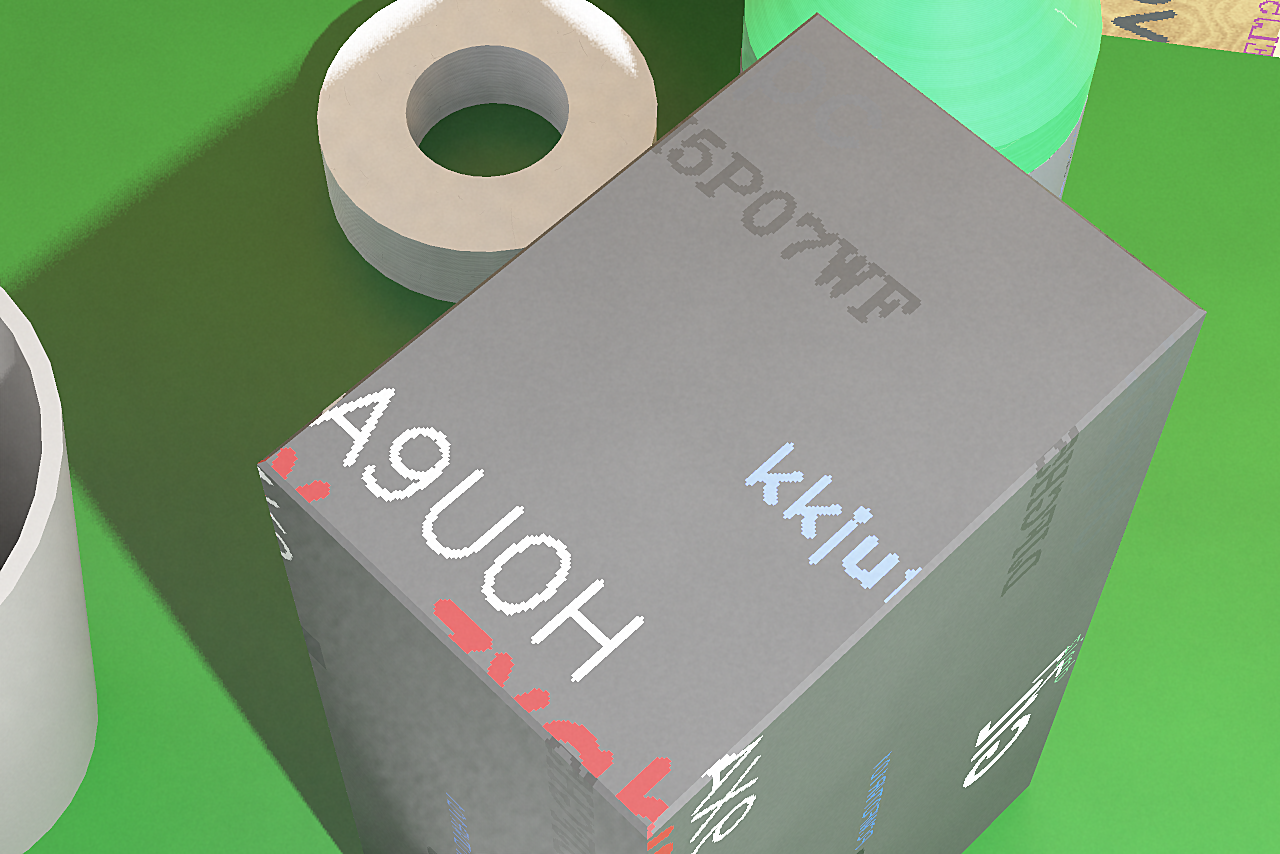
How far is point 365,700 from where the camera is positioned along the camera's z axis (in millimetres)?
330

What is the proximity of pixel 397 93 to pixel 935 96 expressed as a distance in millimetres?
136

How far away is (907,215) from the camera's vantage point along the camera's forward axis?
0.308 m

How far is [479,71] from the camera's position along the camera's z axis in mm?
502

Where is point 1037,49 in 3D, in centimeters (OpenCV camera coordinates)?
(6.3, -6.0, 39.5)

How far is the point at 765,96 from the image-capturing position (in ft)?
1.040

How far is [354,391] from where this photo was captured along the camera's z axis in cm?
29.5

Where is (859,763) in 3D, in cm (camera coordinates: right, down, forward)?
(2.8, 4.4, 32.3)

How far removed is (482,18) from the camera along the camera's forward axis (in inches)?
19.63

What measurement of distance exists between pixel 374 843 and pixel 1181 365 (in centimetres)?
15.6

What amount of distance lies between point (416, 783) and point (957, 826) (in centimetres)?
11.0

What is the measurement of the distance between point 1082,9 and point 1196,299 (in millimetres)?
102

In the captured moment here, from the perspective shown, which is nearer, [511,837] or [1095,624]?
[511,837]

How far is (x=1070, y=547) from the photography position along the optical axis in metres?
0.333

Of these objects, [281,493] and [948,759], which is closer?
[281,493]

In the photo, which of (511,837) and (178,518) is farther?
(178,518)

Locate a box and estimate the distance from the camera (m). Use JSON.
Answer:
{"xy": [736, 494], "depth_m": 0.289}

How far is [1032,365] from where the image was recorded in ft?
0.976
